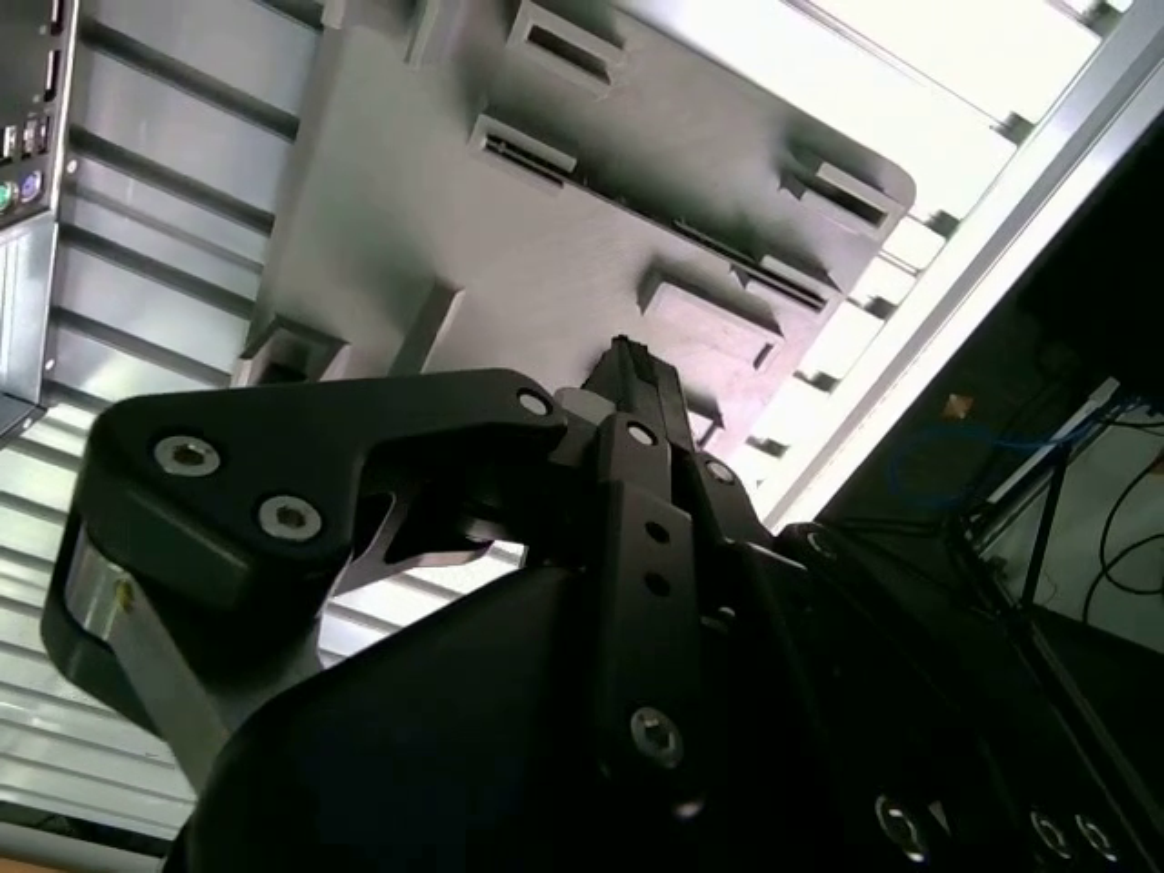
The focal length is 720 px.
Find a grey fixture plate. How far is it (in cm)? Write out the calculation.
Pixel: (397, 213)
Opposite edges: (296, 150), (860, 271)
Size in pixels = √((860 − 296)² + (271 − 150)²) = 577 px
True size ≈ 22.1 cm
Distance from the camera = focal length × true size / size in pixels = 720 × 22.1 / 577 = 27.6 cm
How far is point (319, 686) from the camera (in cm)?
6.4
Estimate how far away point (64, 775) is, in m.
0.486
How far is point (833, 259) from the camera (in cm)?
28.3
